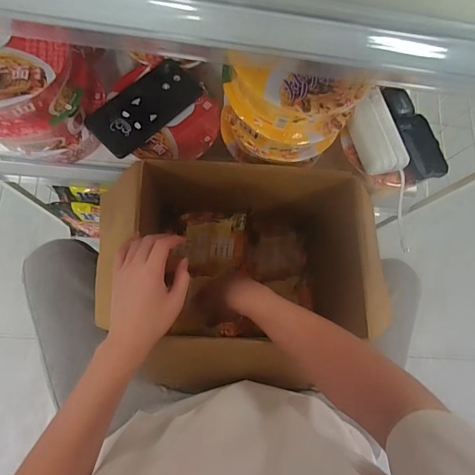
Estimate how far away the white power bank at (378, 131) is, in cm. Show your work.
Opposite edges: (369, 90), (402, 170)
Real span across the view ~ 13.1 cm
Span in pixels = sqrt((402 - 369)**2 + (170 - 90)**2) = 87 px
Focal length ~ 360 px
Depth = focal length * real span / span in pixels = 360 * 13.1 / 87 = 54.2 cm
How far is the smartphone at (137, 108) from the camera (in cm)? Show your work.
Opposite edges: (100, 142), (189, 72)
Real span across the view ~ 16.3 cm
Span in pixels = sqrt((189 - 100)**2 + (142 - 72)**2) = 113 px
Depth = focal length * real span / span in pixels = 360 * 16.3 / 113 = 51.9 cm
